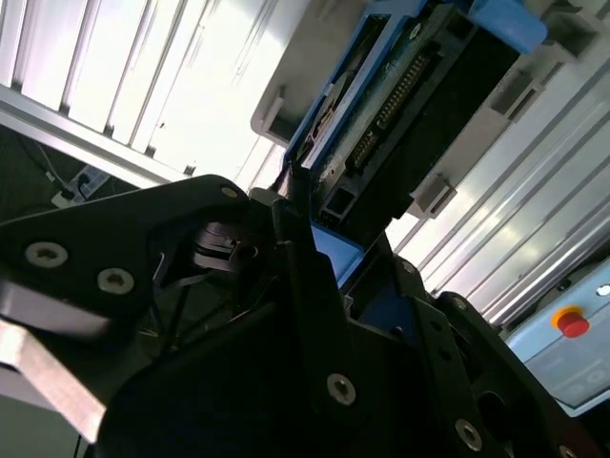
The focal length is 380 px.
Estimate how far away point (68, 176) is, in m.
1.232
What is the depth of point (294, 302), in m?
0.080
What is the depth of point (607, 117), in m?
0.357
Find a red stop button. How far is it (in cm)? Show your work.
Pixel: (573, 323)
Edges: (563, 315), (582, 334)
Size in the image = √((582 - 563)² + (334 - 315)²) = 27 px
Real size ≈ 2.9 cm
Distance = focal length × real size / size in the image = 380 × 2.9 / 27 = 40.8 cm
